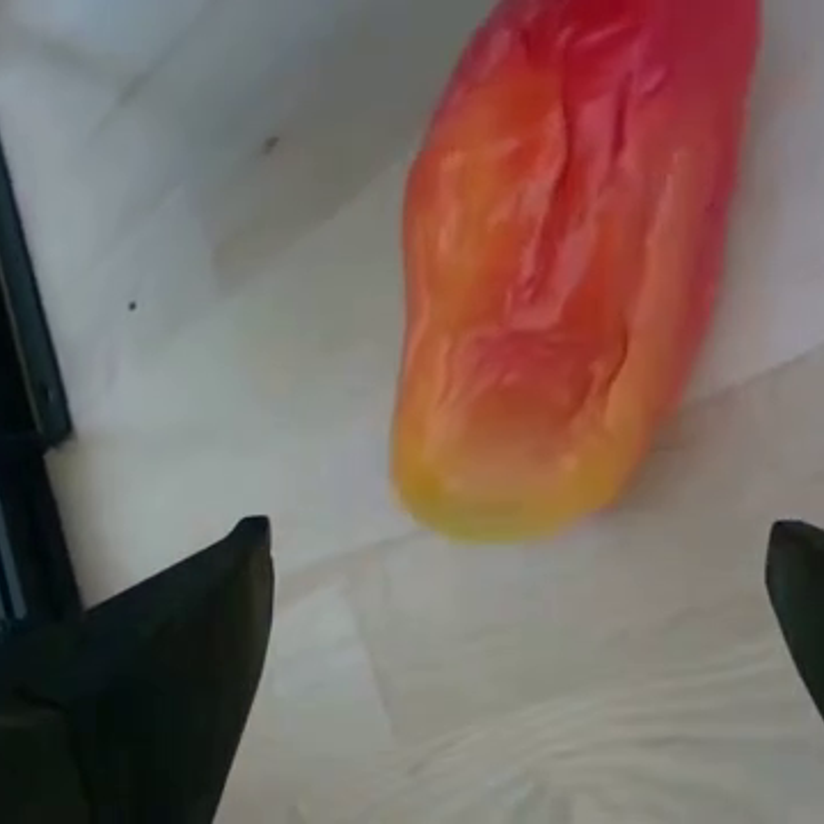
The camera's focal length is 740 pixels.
1. How far sideways must you move the gripper to be aligned with the large orange-red fruit, in centimeters?
Right 1.1 cm
2. Given the wrist camera frame, should the end effector be moved up or down to point directly at the large orange-red fruit?
Up
3. Teleop check — nudging the hand 1.7 cm forward, would it still be short of the large orange-red fruit? True or false?
True
